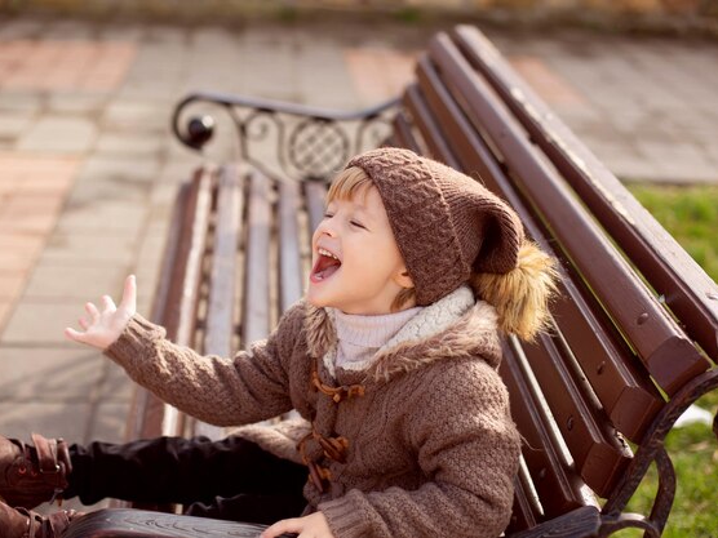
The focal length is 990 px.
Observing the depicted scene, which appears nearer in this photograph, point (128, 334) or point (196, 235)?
point (128, 334)

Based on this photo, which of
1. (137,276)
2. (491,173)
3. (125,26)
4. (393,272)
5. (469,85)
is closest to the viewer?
(393,272)

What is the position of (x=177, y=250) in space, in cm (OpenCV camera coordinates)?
(-67, -7, 363)

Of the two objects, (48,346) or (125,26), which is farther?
(125,26)

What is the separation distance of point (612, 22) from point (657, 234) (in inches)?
318

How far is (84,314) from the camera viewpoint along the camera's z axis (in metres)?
4.03

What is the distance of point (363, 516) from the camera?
5.99 ft

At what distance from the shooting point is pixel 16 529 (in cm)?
203

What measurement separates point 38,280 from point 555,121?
8.13 feet

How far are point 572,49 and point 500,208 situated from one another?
24.5 ft

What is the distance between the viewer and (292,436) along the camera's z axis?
8.01 ft

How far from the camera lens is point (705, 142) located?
6.88m

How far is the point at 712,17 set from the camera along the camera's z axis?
9.73 metres

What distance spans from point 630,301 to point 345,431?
652 mm

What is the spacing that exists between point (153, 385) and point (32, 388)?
5.02 ft

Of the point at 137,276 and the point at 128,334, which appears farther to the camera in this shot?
the point at 137,276

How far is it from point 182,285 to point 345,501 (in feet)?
4.91

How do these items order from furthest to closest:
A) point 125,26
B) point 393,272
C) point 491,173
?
point 125,26 > point 491,173 > point 393,272

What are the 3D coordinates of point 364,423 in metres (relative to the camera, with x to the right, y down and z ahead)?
(0.01, 0.32, 2.04)

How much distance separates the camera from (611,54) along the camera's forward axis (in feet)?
29.2

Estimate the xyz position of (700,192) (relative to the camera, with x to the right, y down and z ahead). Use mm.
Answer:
(2007, -448, 5805)

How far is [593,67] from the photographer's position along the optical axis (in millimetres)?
8461

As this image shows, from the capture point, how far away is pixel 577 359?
204 cm
